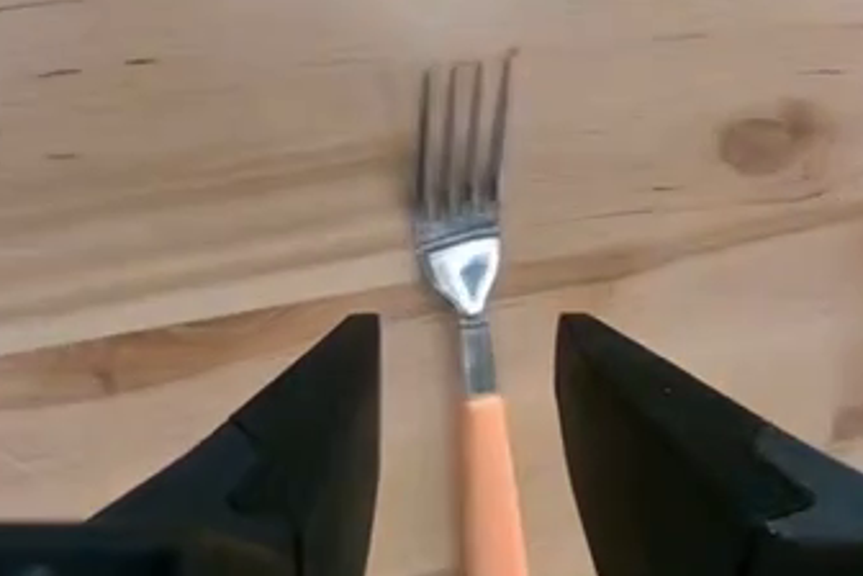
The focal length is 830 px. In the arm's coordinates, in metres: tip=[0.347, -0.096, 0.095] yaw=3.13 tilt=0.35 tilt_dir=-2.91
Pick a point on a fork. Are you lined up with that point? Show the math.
Fork: pixel (453, 207)
Where the gripper would land: (302, 180)
Gap right in the picture ≈ 0.040 m
Gap up in the picture ≈ -0.011 m
Picture right, in the arm's axes = (cos(yaw), sin(yaw)) = (cos(3.13), sin(3.13)) = (-1.000, 0.012)
Picture up, in the arm's axes = (-sin(yaw), cos(yaw)) = (-0.012, -1.000)
Move = gap right × picture right + gap up × picture up = 0.040 × (-1.000, 0.012) + (-0.011) × (-0.012, -1.000) = (-0.040, 0.011) m
Goal = tip + move = (0.347, -0.096) + (-0.040, 0.011) = (0.307, -0.085) m
Length of the move = √((-0.040)² + 0.011²) = 0.041 m
Lined up (within 0.02 m)? 0.041 ≥ 0.02, so no
